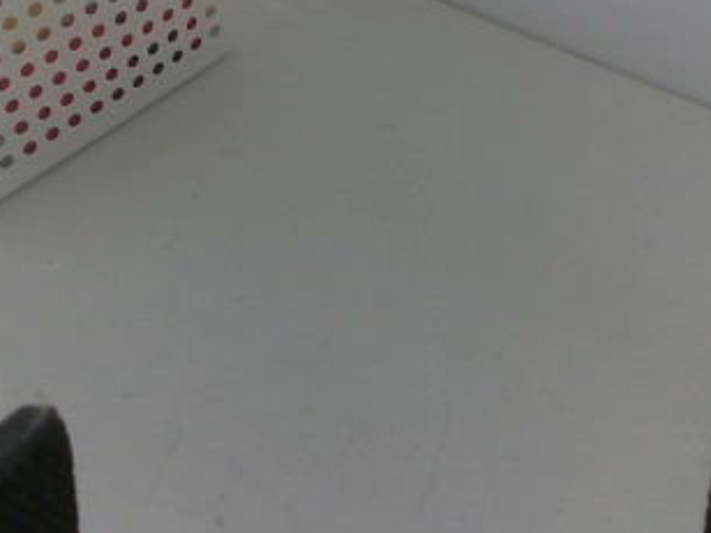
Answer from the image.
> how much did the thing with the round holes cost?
i can't tell its price from a photo.
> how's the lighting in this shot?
it's fairly dim and flat, with the pale surface looking grayish.
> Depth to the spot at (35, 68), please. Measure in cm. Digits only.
54.5
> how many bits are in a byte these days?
eight bits
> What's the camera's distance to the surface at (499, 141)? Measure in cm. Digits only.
59.9
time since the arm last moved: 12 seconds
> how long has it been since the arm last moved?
12 seconds
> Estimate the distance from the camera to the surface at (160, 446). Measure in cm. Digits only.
48.7
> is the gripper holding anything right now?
no, there's nothing visible in its grip.
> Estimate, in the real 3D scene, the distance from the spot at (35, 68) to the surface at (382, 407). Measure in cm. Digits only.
25.4
